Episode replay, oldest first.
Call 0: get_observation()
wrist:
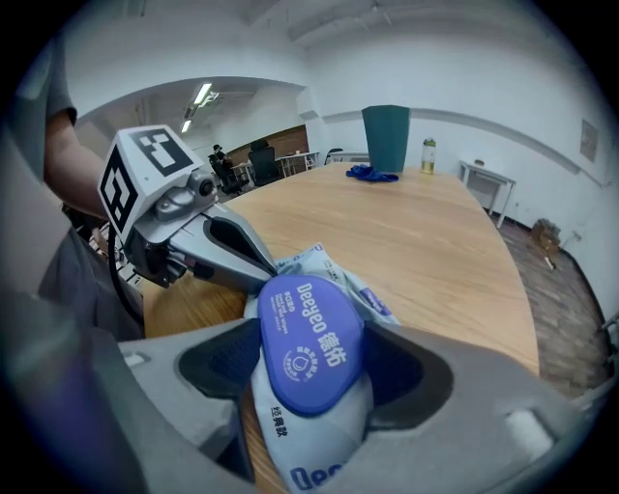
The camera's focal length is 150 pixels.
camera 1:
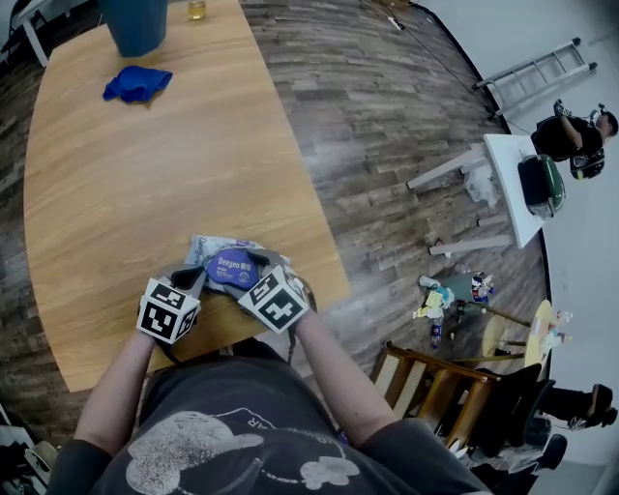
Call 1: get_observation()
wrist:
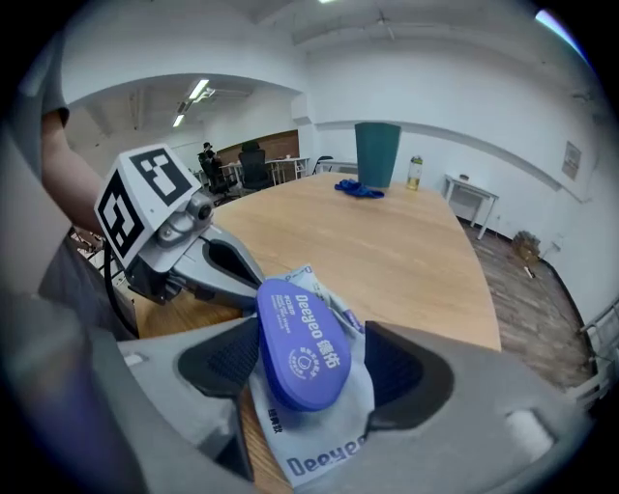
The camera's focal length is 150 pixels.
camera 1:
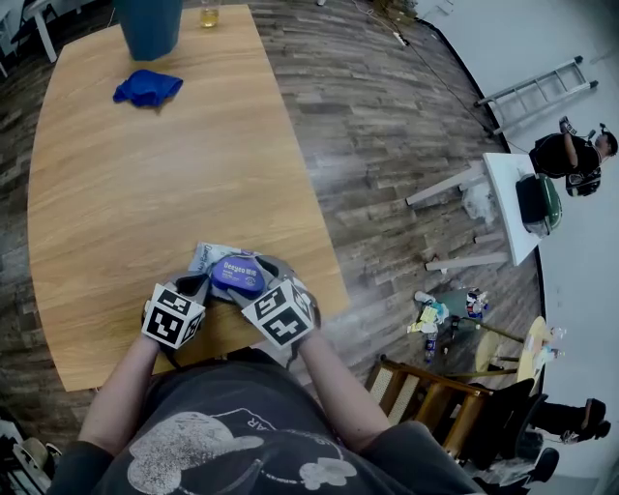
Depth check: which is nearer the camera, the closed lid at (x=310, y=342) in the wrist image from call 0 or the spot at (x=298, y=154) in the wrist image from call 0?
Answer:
the closed lid at (x=310, y=342) in the wrist image from call 0
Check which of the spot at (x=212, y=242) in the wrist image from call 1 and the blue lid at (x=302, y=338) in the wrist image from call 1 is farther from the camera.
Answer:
The spot at (x=212, y=242) in the wrist image from call 1 is further.
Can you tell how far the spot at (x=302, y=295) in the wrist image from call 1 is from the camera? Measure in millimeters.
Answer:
Estimated at 116 mm.
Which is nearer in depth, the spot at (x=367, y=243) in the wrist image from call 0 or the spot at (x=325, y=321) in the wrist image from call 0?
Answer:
The spot at (x=325, y=321) in the wrist image from call 0, I think.
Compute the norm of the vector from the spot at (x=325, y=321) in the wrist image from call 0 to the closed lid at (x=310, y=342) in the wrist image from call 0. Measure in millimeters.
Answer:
I'd say 17 mm.
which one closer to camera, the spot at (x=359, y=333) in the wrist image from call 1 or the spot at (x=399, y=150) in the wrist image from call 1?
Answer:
Looks like the spot at (x=359, y=333) in the wrist image from call 1.
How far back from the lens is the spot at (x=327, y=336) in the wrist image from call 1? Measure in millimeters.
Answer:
I'd say 99 mm.
